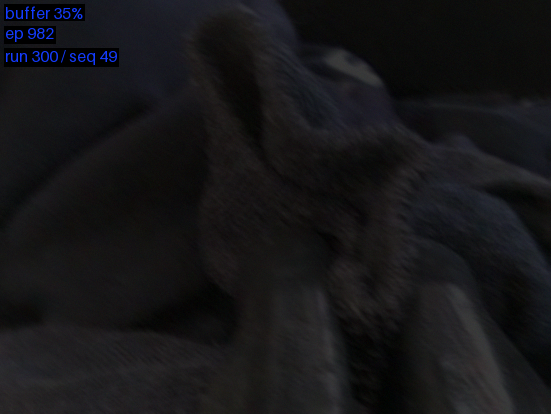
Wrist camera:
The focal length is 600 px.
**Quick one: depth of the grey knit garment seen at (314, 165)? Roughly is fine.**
approx. 89 millimeters

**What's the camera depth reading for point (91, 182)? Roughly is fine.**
approx. 118 millimeters

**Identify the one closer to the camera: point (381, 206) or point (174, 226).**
point (381, 206)

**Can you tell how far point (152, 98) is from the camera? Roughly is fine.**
approx. 132 millimeters

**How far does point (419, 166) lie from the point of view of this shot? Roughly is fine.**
approx. 88 millimeters

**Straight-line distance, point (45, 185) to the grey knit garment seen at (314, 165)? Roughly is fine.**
approx. 61 millimeters

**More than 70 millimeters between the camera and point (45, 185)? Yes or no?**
yes

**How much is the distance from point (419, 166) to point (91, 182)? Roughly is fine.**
approx. 65 millimeters

